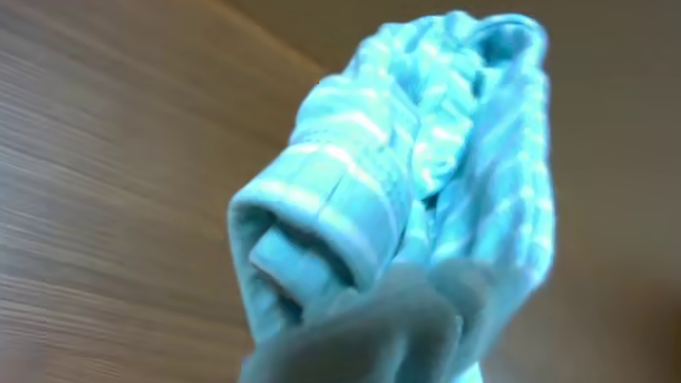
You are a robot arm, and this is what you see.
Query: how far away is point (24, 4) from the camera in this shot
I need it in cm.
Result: 27 centimetres
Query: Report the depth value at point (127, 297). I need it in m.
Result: 0.26 metres
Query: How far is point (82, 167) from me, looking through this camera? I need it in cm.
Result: 27 centimetres
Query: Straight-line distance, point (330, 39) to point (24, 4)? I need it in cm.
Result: 22 centimetres
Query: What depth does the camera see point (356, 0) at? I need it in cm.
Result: 31 centimetres
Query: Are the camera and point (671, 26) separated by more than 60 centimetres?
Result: no
